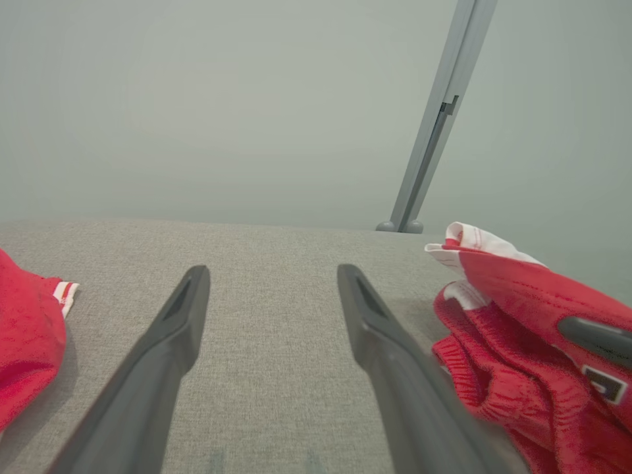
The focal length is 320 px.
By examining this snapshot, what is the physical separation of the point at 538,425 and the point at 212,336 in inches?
7.42

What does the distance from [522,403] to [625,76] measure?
813 millimetres

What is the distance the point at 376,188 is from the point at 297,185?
0.546 feet

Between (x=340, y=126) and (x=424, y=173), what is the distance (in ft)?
0.71

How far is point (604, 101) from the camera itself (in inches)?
27.06

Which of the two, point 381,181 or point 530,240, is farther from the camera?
point 530,240

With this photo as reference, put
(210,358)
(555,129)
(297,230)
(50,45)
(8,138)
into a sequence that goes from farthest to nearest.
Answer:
(555,129), (8,138), (50,45), (297,230), (210,358)

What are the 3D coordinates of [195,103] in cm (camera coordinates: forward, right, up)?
(55.4, -20.9, 23.4)

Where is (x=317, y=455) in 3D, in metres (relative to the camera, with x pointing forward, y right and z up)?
(0.165, 0.001, -0.115)

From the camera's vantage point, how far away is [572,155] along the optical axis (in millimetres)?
739

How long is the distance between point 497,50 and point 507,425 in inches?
25.76

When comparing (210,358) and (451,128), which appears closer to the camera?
(210,358)

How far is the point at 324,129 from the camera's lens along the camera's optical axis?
619 mm

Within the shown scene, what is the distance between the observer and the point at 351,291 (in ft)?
0.31

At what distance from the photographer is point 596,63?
64.7 centimetres

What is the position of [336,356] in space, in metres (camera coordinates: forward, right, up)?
(0.221, 0.014, -0.082)

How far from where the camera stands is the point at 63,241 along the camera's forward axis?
298 mm

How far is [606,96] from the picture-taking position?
0.68 meters

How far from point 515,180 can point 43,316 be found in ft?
2.78

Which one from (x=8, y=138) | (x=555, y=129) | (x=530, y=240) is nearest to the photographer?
(x=8, y=138)

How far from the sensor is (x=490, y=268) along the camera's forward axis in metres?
0.20

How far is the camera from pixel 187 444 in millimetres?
156

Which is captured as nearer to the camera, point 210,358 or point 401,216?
point 210,358
